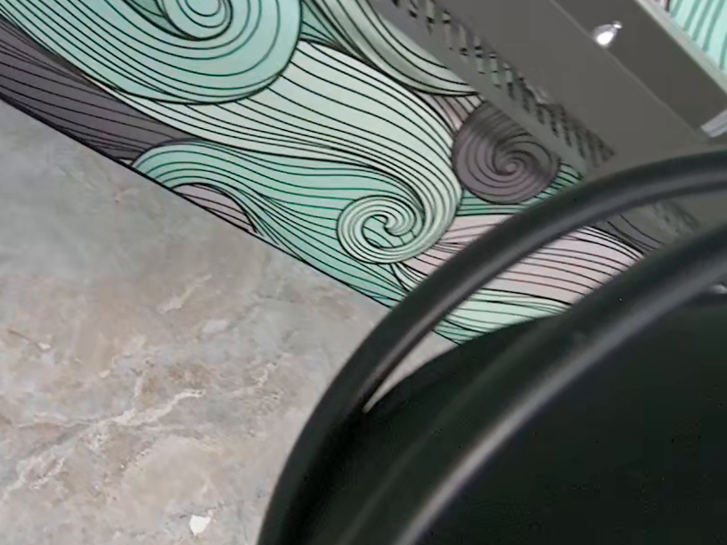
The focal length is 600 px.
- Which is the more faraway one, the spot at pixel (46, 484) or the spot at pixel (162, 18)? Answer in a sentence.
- When the spot at pixel (46, 484) and the spot at pixel (162, 18) are compared by camera distance, the farther is the spot at pixel (162, 18).
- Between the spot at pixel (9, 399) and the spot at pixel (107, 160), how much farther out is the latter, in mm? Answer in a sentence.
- Taking the spot at pixel (9, 399) as the reference, the spot at pixel (107, 160) is farther away by 163 millimetres.
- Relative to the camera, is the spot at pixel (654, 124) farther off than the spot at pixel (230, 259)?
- Nope
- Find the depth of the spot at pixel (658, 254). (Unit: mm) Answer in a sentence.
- From where the picture was taken, the spot at pixel (658, 254) is about 69 millimetres away.
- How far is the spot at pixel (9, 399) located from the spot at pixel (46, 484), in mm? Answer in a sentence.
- As the crow flies, the spot at pixel (9, 399) to the spot at pixel (46, 484) is 69 millimetres.
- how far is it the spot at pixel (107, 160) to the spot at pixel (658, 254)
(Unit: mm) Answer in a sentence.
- The spot at pixel (107, 160) and the spot at pixel (658, 254) are 606 millimetres apart.
